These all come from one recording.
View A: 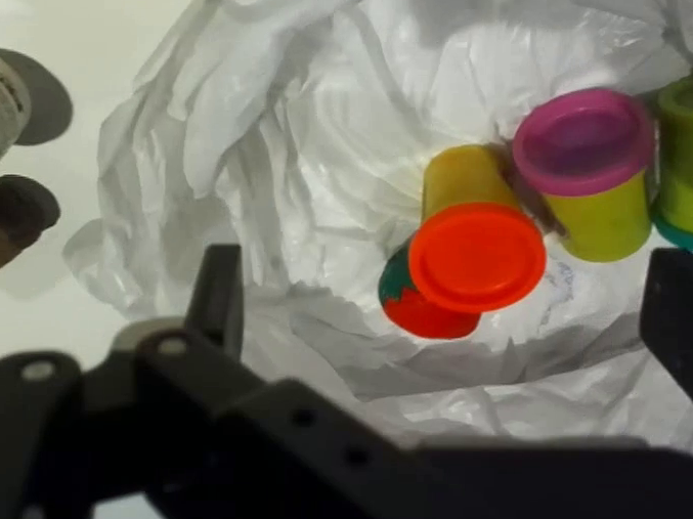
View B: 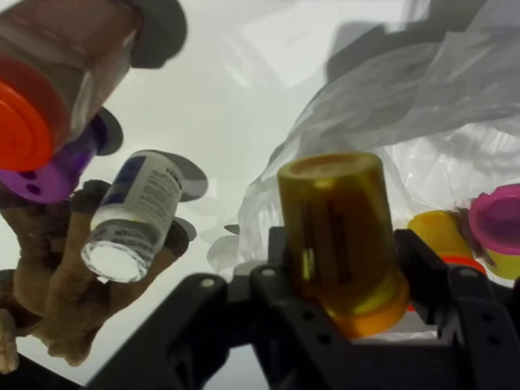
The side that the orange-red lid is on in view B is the left.
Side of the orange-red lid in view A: right.
